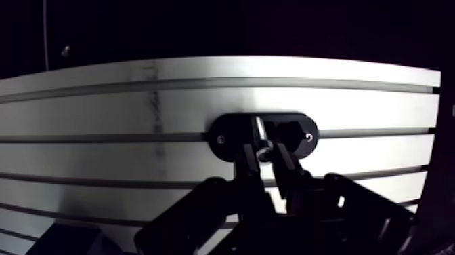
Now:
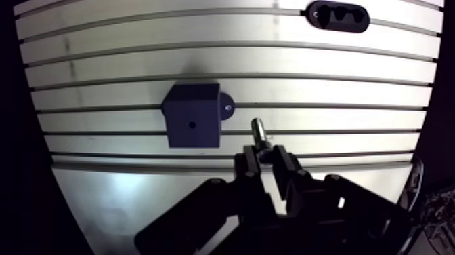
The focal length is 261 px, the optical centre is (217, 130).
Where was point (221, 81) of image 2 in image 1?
[102, 227]
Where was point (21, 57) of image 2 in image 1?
out of view
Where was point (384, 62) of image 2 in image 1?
hidden
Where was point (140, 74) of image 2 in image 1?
[20, 205]
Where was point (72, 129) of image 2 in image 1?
out of view
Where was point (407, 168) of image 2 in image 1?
out of view
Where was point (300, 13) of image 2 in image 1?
[200, 135]
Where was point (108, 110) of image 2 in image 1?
[4, 232]
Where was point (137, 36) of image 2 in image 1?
[9, 162]
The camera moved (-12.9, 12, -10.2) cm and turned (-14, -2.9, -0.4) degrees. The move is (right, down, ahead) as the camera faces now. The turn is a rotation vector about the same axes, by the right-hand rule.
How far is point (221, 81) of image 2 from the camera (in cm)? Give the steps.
In image 1: (102, 227)
Lens distortion: too large to triangulate
Estimated depth ≈ 40.1 cm
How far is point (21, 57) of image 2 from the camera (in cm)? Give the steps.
In image 1: out of view, so can't triangulate
Estimated depth ≈ 39.3 cm
